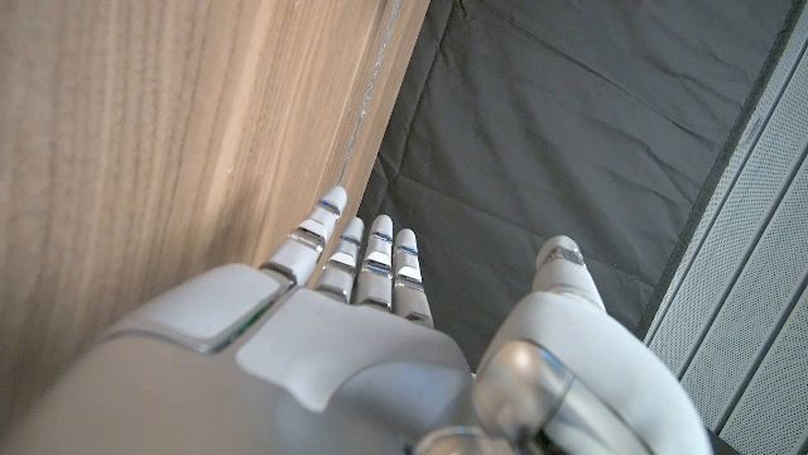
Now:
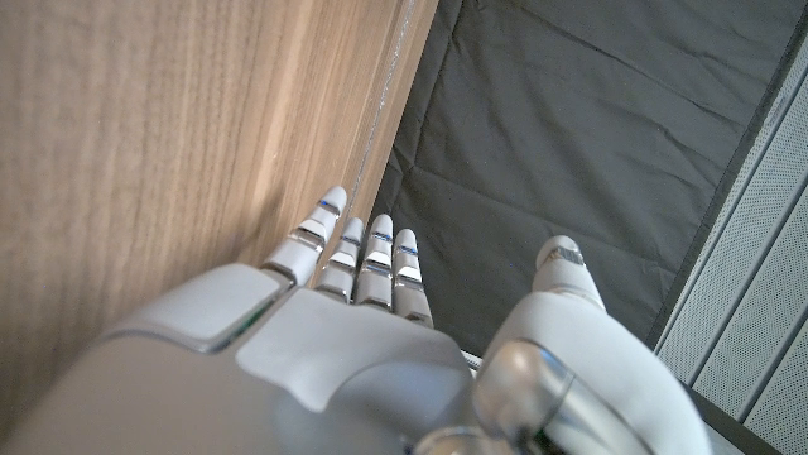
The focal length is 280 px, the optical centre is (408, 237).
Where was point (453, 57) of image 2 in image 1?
[441, 67]
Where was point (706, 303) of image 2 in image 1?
[683, 318]
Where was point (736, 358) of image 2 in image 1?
[712, 370]
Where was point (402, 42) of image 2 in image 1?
[385, 51]
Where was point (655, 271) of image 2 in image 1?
[635, 284]
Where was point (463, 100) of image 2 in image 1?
[450, 110]
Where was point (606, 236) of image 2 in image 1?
[588, 250]
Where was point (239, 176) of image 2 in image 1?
[184, 192]
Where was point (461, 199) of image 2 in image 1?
[446, 208]
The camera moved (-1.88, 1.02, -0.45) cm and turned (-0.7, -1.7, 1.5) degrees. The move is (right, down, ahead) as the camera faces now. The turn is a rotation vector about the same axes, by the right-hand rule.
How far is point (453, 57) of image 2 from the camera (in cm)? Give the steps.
Same point in image 1: (441, 67)
Lens distortion: small, but non-square pixels can throw off triangulation
Depth ≈ 63.6 cm
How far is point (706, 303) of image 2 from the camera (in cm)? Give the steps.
Same point in image 1: (683, 318)
Lens distortion: small
Without the rotation = (683, 318) rotated by (0.7, 1.7, -1.5) degrees = (701, 309)
Shift in y = 309 - 303 = 6 px, too small to triangulate
Depth ≈ 125.1 cm
